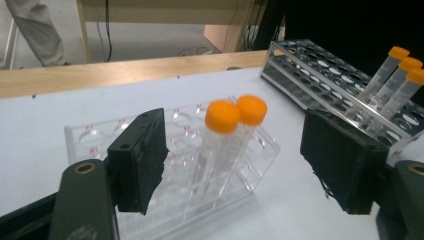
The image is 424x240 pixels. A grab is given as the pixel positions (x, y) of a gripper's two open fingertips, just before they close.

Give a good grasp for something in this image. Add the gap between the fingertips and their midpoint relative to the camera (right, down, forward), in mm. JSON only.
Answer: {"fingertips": [[182, 147], [261, 126]], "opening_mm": 67, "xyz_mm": [10, 11, 158]}

